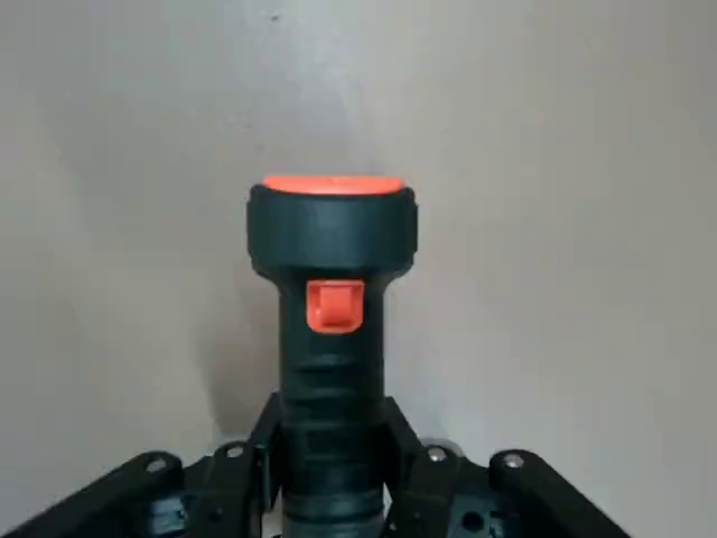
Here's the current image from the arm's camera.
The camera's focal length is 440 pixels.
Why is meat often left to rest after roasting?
So its juices redistribute

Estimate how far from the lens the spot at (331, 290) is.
10.9 cm

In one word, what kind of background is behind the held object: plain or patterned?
Plain

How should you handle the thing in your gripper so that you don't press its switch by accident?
Grip it firmly around the ridged handle, keeping your fingers clear of the switch.

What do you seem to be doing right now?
I seem to be holding up a dark flashlight with my gripper.

